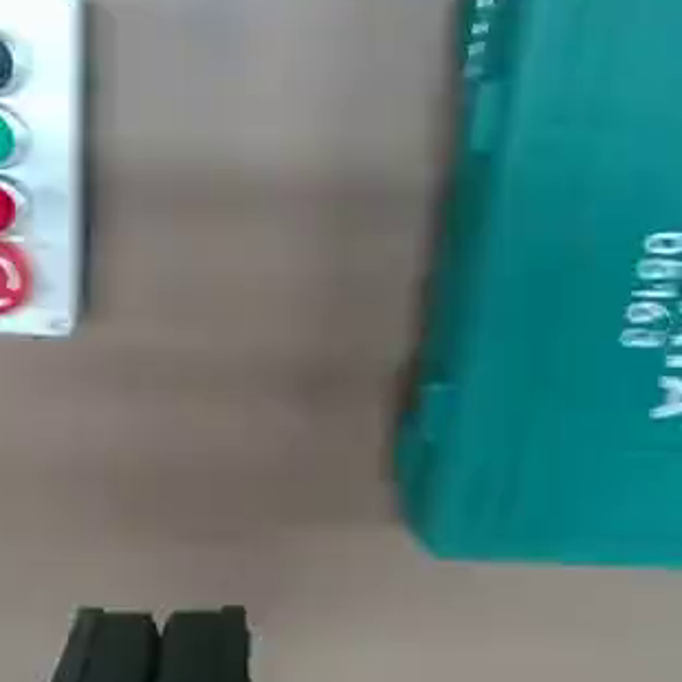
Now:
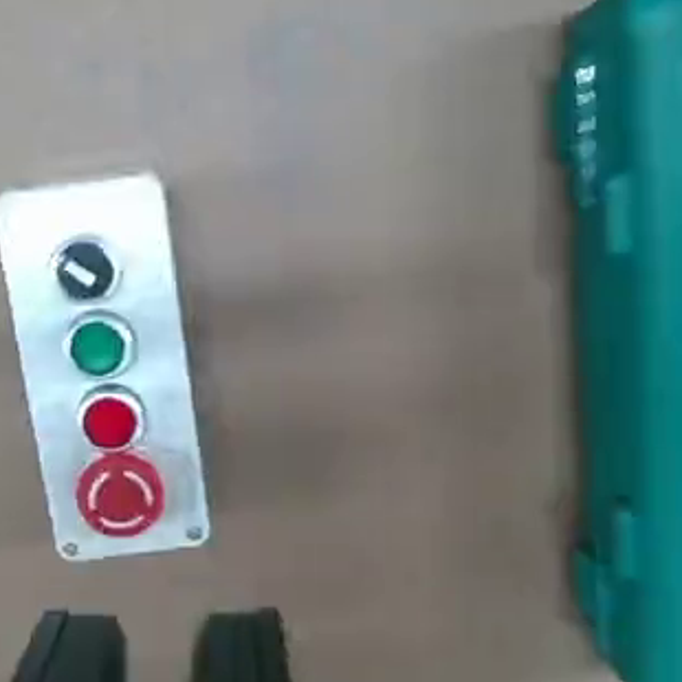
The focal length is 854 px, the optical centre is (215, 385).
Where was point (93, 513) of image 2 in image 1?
out of view
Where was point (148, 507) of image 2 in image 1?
[15, 292]
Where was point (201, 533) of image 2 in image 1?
[62, 326]
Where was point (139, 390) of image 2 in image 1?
[25, 185]
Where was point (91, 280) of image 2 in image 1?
out of view
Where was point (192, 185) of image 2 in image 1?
[113, 9]
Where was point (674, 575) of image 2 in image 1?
[462, 446]
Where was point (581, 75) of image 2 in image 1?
out of view
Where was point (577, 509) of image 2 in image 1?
[410, 382]
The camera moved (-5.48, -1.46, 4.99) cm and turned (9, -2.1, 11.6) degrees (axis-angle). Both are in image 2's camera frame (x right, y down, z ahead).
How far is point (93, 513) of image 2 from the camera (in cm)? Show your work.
In image 1: out of view, so can't triangulate
Estimated depth ≈ 37.0 cm
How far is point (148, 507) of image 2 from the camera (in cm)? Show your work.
In image 1: (15, 292)
Lens distortion: small
Without the rotation = (15, 292) rotated by (-9, 2.1, -11.6) degrees = (47, 464)
Disparity in x = 47 − 148 = -101 px
Pixels from centre = 47 − 215 = -168 px
Depth = (focal length × move right − pixels from centre × move ahead) / disparity = (854 × (-5.48) − (-168) × 4.99) / (-101) = (-4679.92 − (-838.32)) / (-101) = -3841.6 / (-101) = 38.0 cm
